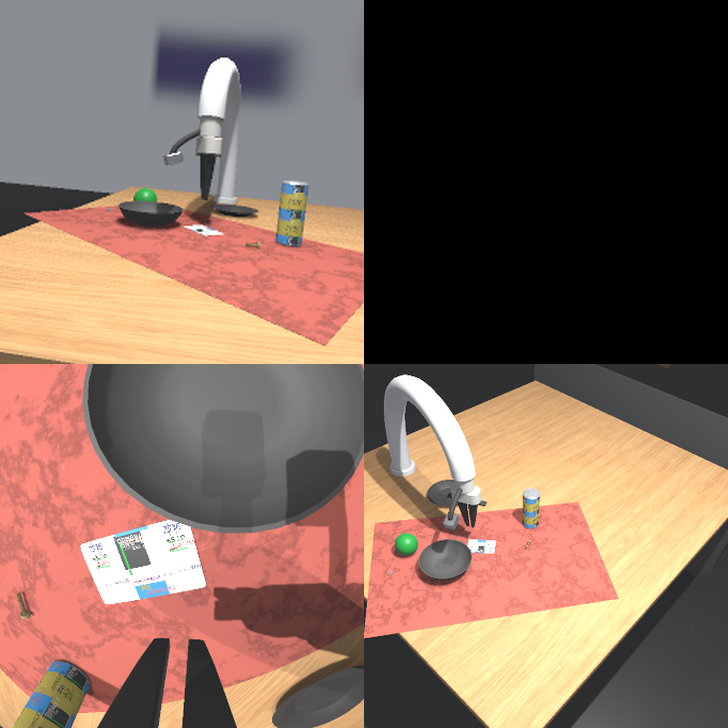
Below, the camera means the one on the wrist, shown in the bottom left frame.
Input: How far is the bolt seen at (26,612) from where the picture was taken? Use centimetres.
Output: 19.0
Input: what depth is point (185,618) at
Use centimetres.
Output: 17.5
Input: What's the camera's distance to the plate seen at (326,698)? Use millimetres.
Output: 202
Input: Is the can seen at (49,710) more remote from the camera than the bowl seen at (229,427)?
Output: Yep.
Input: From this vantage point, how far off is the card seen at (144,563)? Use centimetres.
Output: 16.1
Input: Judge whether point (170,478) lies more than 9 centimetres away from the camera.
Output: Yep.
